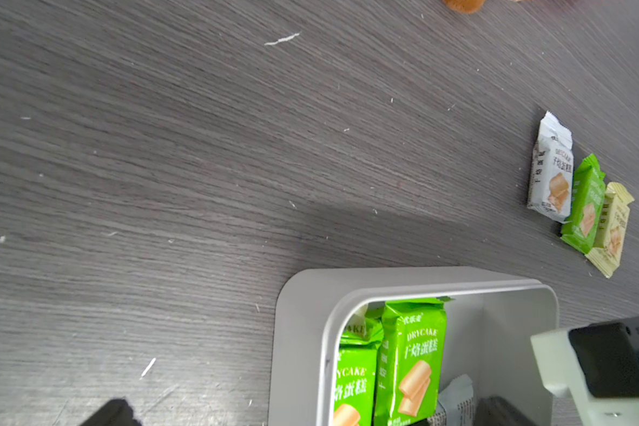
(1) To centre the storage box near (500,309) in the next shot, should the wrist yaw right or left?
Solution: right
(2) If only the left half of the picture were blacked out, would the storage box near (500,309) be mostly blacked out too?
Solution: no
